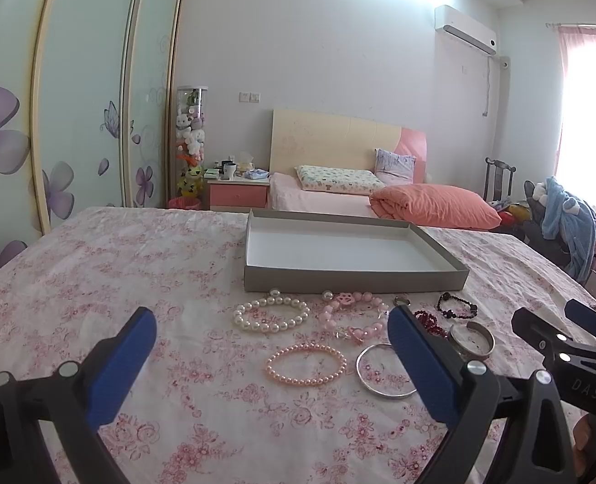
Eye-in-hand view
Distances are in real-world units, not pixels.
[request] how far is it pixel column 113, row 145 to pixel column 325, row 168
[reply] Straight line: 1.61m.
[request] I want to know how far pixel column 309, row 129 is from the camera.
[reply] Depth: 2.20m.
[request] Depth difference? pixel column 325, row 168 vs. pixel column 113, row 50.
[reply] 1.32m more distance.
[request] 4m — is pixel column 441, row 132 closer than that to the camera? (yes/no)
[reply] Yes
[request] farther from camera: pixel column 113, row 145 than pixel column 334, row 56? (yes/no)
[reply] No
